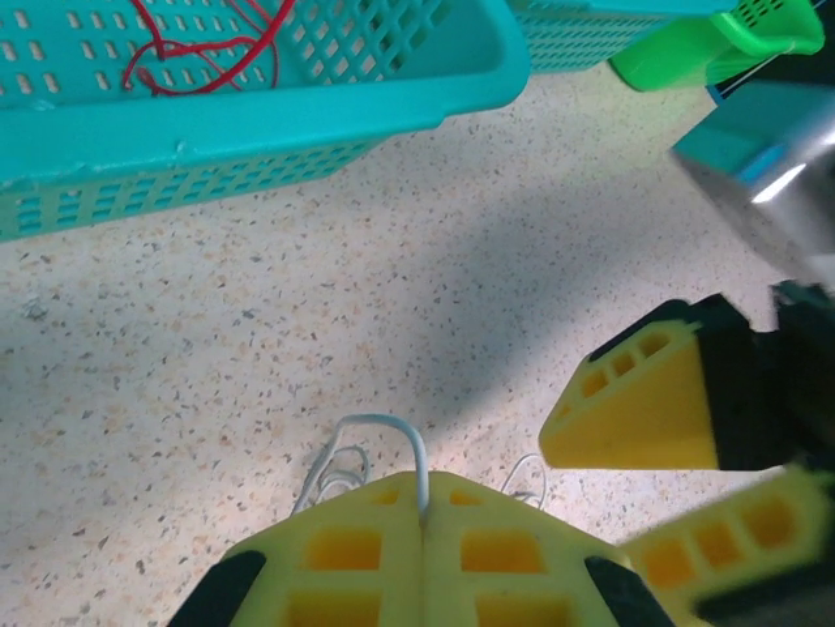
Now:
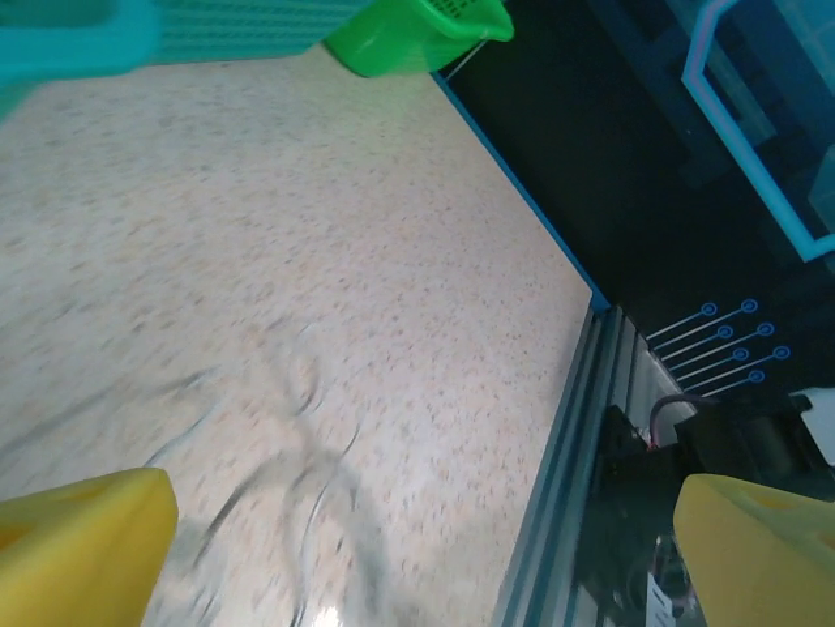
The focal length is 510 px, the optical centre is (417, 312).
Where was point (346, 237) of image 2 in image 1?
[604, 248]
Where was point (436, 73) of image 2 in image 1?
[713, 88]
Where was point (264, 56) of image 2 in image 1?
[554, 72]
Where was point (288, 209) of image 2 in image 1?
[558, 216]
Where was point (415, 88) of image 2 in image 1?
[688, 102]
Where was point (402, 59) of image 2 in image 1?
[684, 75]
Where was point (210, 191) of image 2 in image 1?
[499, 193]
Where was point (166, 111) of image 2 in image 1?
[473, 121]
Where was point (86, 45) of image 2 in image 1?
[488, 85]
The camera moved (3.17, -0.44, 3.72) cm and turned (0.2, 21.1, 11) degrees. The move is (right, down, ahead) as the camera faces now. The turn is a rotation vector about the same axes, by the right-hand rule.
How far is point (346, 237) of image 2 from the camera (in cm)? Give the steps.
In image 1: (604, 248)
Lens distortion: small
Without the rotation = (604, 248) rotated by (-0.2, -21.1, -11) degrees = (395, 238)
Shift in x = 395 - 346 = 49 px
Pixels from centre = 395 - 417 = -22 px
Depth = (focal length * move right - pixels from centre * move ahead) / shift = (510 * 3.17 - (-22) * 3.72) / 49 = (1616.7 - (-81.84)) / 49 = 1698.54 / 49 = 34.7 cm
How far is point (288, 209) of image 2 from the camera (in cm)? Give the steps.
In image 1: (558, 216)
Lens distortion: small
Without the rotation = (558, 216) rotated by (-0.2, -21.1, -11) degrees = (348, 214)
Shift in x = 348 - 288 = 60 px
Pixels from centre = 348 - 417 = -69 px
Depth = (focal length * move right - pixels from centre * move ahead) / shift = (510 * 3.17 - (-69) * 3.72) / 60 = (1616.7 - (-256.68)) / 60 = 1873.38 / 60 = 31.2 cm
